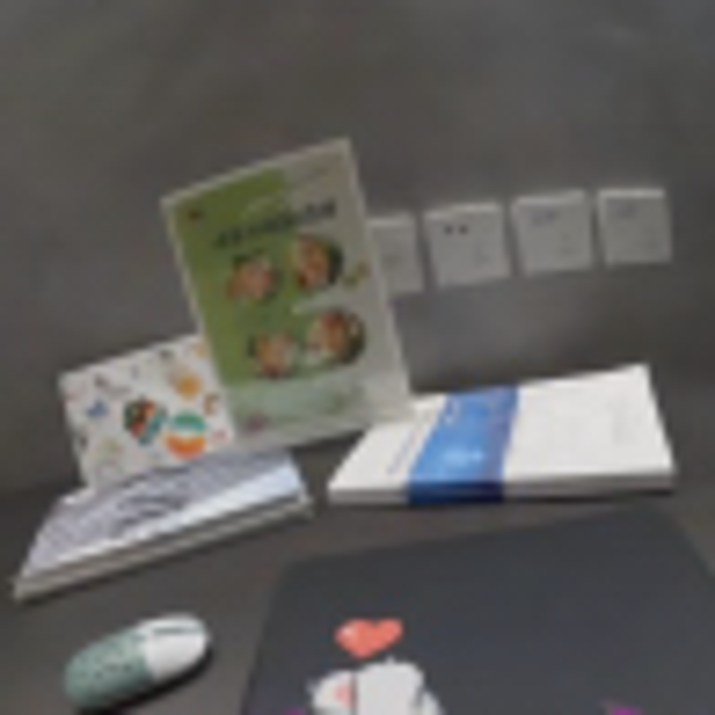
**Question:** i need the depth for the dark rectangular mat at pixel x=536, y=631
I need it in cm.
**Answer:** 33.7 cm

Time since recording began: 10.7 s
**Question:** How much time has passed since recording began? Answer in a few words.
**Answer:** 10.7 s

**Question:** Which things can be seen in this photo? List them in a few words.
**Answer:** Mouse, books or booklets, green-and-white printed cover, patterned card, wall plates, dark flat item with heart

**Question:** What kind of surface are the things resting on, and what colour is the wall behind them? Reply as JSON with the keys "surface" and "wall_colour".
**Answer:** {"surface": "dark desk or tabletop", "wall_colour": "grey"}

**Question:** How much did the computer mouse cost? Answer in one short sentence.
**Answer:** I can't tell the mouse's price from the photo.

